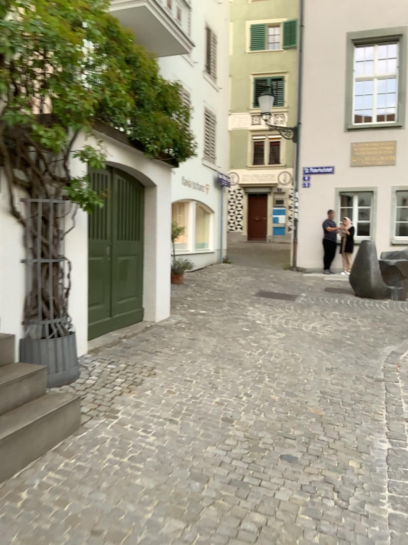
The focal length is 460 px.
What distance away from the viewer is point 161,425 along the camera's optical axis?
3.15 meters

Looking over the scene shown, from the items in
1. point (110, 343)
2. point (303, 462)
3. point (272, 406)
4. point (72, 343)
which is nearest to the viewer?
point (303, 462)

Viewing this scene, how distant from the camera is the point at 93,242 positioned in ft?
15.2

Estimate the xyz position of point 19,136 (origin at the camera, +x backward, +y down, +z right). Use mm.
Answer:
(-3443, -1014, -1402)

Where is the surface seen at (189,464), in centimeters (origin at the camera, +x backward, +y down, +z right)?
(-271, 115, -9)

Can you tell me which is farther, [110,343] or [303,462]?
[110,343]

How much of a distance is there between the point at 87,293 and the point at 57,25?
2297 millimetres

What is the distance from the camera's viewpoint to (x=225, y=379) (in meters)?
4.15

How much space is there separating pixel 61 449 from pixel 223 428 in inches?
42.9

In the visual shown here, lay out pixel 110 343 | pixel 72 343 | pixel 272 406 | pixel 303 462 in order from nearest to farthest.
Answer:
pixel 303 462 → pixel 272 406 → pixel 72 343 → pixel 110 343

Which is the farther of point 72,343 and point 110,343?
point 110,343

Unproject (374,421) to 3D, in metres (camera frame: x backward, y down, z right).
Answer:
(-3.60, 1.19, 1.33)

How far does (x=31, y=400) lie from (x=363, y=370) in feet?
11.1

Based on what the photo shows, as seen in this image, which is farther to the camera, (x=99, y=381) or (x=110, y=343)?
(x=110, y=343)

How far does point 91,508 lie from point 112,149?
3.53 m

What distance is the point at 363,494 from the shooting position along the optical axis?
2.60 m

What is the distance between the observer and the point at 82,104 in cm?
359

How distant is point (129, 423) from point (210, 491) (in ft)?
2.89

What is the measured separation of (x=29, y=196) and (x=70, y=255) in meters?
0.77

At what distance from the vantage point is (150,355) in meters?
4.62

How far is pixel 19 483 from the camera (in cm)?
239

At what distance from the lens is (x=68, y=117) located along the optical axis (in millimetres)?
3572

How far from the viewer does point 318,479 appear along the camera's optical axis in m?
2.69
